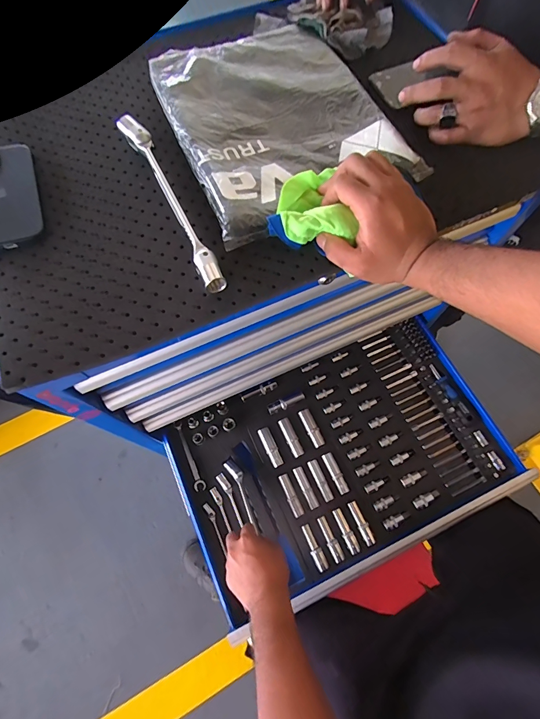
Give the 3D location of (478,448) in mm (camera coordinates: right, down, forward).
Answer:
(402, 172, 694)

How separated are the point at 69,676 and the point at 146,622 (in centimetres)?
24.4

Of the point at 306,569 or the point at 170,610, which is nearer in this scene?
the point at 306,569

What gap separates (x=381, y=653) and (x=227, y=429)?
410 mm

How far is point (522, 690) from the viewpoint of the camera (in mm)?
260

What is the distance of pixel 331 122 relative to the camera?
44.0 centimetres

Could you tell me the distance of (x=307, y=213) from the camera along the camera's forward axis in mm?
360

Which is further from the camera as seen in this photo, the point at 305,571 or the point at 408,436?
the point at 408,436

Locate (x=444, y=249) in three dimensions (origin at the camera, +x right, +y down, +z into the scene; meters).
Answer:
(0.163, -0.102, 0.336)

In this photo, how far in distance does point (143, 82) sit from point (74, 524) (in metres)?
1.262

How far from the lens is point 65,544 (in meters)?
1.183

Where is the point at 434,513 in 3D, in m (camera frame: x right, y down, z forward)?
(0.299, 0.280, 0.653)

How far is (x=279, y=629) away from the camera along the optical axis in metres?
0.430

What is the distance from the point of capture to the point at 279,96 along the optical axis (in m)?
0.452

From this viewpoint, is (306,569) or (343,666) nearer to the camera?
(343,666)

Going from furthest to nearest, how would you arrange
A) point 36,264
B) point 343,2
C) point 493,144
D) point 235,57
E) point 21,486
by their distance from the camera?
point 21,486, point 343,2, point 235,57, point 493,144, point 36,264

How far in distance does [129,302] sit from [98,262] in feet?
0.207

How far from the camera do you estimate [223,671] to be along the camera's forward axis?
97.2 cm

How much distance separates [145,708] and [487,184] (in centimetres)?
146.3

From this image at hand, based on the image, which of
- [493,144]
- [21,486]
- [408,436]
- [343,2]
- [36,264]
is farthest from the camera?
[21,486]

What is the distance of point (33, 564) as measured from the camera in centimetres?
116.1

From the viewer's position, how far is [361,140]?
1.400 feet

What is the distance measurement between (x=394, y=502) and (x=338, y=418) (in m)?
0.183
